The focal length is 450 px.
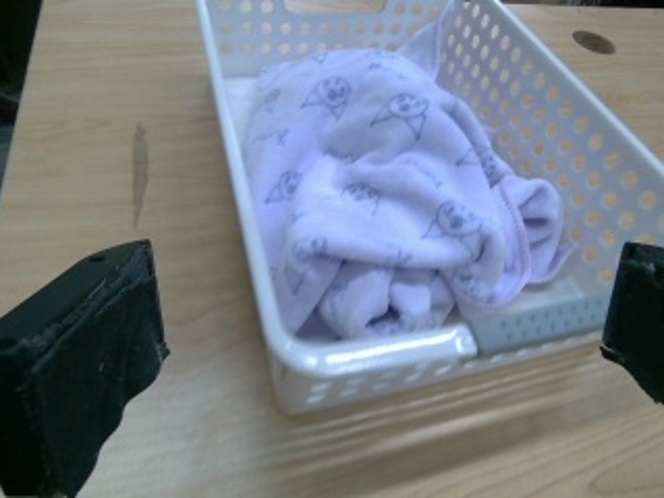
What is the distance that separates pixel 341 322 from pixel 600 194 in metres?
0.17

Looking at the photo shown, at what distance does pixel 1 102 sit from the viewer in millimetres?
1117

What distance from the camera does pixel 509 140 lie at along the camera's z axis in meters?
0.32

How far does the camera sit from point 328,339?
8.36 inches

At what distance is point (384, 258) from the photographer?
0.641 feet

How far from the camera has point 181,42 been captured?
372 mm

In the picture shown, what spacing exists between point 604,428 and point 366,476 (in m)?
0.12

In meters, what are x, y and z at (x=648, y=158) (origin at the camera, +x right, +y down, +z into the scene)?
(0.161, -0.046, 0.226)

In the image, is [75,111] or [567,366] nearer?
[567,366]

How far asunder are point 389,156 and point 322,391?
0.12m

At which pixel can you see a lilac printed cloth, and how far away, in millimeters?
(395,196), 222 millimeters

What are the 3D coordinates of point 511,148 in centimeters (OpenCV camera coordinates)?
(12.5, -7.0, 31.3)

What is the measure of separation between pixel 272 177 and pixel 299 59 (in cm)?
12.2

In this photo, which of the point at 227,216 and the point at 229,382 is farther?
the point at 227,216

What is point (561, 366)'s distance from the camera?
23.9 centimetres

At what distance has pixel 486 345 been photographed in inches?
5.73

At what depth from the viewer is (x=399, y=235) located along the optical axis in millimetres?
205

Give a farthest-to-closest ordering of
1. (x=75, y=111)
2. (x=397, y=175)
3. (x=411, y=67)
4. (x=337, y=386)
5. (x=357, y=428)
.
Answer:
(x=75, y=111)
(x=411, y=67)
(x=397, y=175)
(x=357, y=428)
(x=337, y=386)
